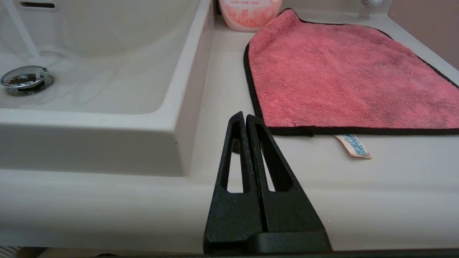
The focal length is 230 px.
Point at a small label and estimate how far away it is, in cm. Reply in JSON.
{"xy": [356, 149], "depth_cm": 21.9}
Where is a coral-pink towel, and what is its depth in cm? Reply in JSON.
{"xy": [340, 81], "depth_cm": 30.0}
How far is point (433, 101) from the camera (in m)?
0.278
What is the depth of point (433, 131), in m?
0.240
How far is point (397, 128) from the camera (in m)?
0.241
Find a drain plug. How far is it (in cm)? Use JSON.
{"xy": [26, 80], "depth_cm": 36.7}
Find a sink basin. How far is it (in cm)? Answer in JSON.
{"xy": [107, 123], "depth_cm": 16.0}
